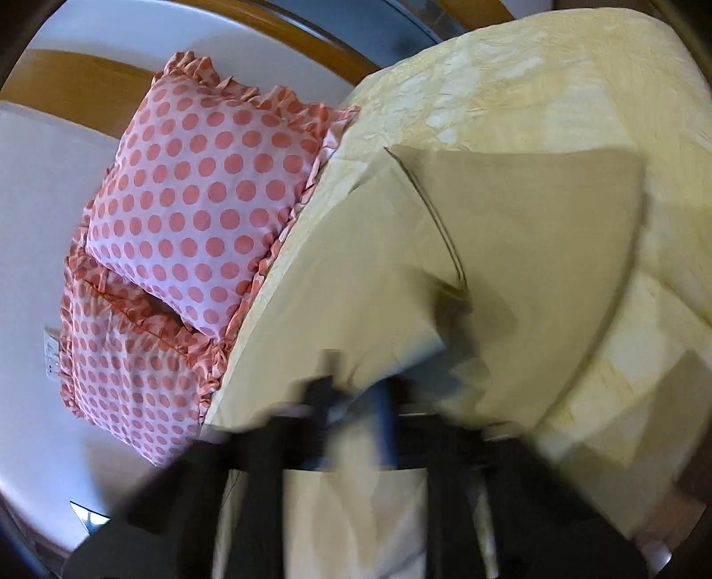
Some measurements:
Question: Not the pixel distance, the real one: how far is the bed seen at (511, 80) from point (178, 214)? (in m)
Answer: Looks like 0.408 m.

Question: The bed seen at (511, 80) closer than 0.05 m to the lens? Return a boolean.
Answer: false

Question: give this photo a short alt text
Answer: gripper reaching toward beige fabric

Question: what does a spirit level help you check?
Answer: whether a surface is level or plumb

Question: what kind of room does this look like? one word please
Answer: bedroom

Question: What is the distance between the camera and point (556, 191)? (in m)
Answer: About 0.082 m from the camera.

Question: Straight-line distance, point (138, 214) to point (556, 191)? (in m)
Answer: Around 0.476 m, point to point.

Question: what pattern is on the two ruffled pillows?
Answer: pinkish-red polka dots

